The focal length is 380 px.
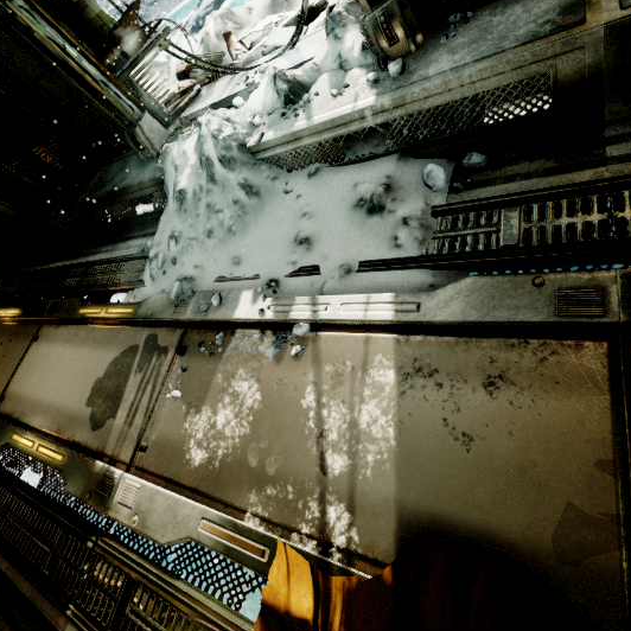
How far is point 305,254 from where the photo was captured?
3463 millimetres

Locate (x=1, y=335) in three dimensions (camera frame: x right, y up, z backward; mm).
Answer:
(-5495, -322, -6833)

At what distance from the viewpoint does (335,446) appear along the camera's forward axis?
258cm

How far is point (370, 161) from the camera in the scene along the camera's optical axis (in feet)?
11.3

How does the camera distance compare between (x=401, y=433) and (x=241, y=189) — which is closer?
(x=401, y=433)

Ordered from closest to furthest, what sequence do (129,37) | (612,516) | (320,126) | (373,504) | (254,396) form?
(612,516) < (373,504) < (254,396) < (320,126) < (129,37)

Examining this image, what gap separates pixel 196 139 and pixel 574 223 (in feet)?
13.5

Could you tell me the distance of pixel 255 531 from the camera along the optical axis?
8.49 ft

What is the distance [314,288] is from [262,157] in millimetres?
1792

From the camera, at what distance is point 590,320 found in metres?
2.03

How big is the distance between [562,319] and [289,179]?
9.44 ft

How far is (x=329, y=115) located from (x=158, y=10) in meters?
17.7

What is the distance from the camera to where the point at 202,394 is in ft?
11.4

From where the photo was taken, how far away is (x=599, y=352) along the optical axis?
6.53 ft

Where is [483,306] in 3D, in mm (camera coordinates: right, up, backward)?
(1069, 62, -2385)

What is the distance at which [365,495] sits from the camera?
2345 millimetres

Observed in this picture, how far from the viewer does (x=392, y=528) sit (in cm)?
219

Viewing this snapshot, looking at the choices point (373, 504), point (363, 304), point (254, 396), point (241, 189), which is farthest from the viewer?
point (241, 189)

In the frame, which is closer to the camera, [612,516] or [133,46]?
[612,516]

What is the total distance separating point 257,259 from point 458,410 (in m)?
2.41

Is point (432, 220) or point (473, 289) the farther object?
point (432, 220)

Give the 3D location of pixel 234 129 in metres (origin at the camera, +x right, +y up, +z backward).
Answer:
(-0.91, 2.11, -4.21)

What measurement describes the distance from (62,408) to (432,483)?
4.43 meters
